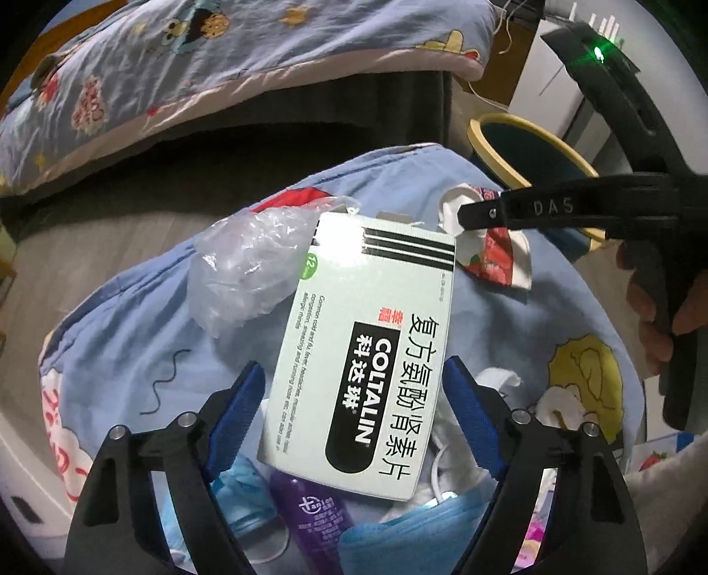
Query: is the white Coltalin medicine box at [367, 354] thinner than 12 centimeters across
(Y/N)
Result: Y.
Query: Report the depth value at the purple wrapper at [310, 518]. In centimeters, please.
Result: 9.5
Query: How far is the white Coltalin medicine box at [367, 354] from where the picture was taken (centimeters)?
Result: 10.9
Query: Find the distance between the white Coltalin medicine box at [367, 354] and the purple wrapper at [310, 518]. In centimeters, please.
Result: 8.8
